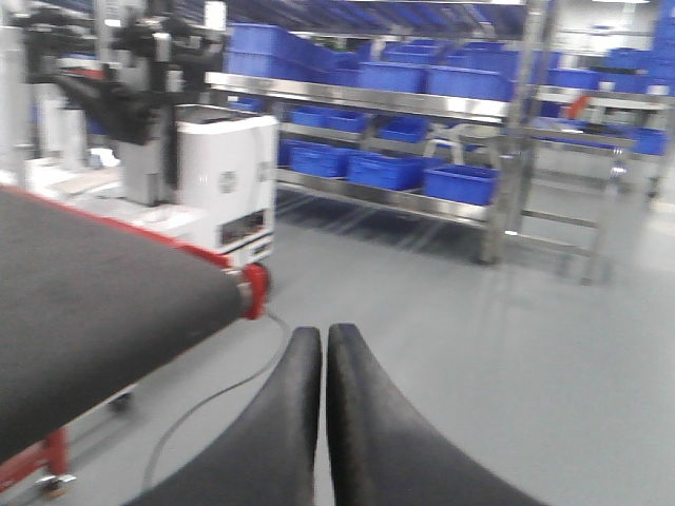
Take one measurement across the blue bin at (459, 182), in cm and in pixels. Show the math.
Physical size ≈ 38.4 cm
Opposite edges: (424, 177), (495, 188)
Size in pixels = sqrt((495 - 424)^2 + (188 - 177)^2) = 72 px
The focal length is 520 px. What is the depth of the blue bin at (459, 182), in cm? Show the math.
Distance from the camera = focal length * physical size / size in pixels = 520 * 38.4 / 72 = 277.3 cm
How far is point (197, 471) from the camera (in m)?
0.065
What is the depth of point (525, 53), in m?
2.668
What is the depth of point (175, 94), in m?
1.530
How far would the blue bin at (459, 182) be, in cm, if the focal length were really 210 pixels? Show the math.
Distance from the camera = focal length * physical size / size in pixels = 210 * 38.4 / 72 = 112.0 cm
